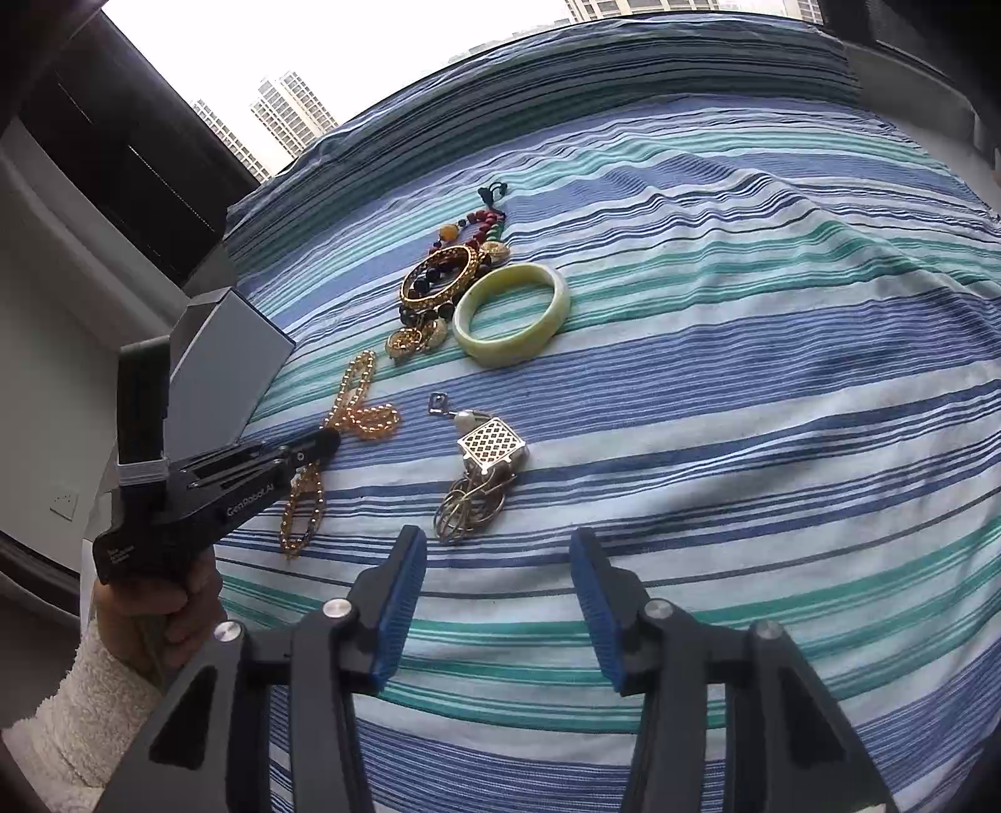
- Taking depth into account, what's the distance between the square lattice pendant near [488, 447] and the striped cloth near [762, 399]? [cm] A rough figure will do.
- 13 cm
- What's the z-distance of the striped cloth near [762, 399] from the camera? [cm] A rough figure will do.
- 14 cm
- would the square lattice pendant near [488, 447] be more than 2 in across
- no
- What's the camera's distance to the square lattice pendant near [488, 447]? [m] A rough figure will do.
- 0.18 m
